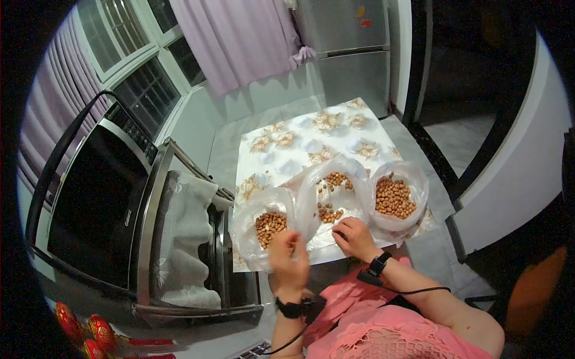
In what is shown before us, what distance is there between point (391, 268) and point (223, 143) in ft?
6.185

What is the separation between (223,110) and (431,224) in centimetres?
194.9

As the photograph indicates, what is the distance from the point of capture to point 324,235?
48.4 cm

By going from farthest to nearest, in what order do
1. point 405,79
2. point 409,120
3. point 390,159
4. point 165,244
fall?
1. point 409,120
2. point 405,79
3. point 390,159
4. point 165,244

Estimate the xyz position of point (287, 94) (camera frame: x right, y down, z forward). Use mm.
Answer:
(-105, -816, 1704)

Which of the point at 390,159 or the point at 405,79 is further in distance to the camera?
the point at 405,79

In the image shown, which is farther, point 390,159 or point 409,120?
point 409,120

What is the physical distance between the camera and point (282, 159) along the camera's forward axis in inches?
26.90

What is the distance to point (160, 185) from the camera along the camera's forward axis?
465 millimetres

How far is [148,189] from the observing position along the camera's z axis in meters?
0.404

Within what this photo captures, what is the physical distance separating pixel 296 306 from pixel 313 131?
0.619 metres

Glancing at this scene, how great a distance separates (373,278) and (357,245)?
110 millimetres

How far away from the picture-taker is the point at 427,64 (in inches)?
33.34

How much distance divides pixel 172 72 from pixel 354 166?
6.315 feet

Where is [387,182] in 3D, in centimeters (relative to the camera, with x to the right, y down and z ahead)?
(27.4, 2.0, 51.3)

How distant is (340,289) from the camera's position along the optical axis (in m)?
0.545

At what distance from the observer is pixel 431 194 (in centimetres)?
97.8

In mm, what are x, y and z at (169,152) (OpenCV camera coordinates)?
(-449, -81, 528)

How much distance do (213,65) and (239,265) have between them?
1.595 meters

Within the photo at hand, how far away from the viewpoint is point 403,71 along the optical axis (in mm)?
998

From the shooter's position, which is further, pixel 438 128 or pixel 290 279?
pixel 438 128

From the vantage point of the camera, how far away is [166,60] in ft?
3.728

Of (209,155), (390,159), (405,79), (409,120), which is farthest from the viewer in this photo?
(209,155)
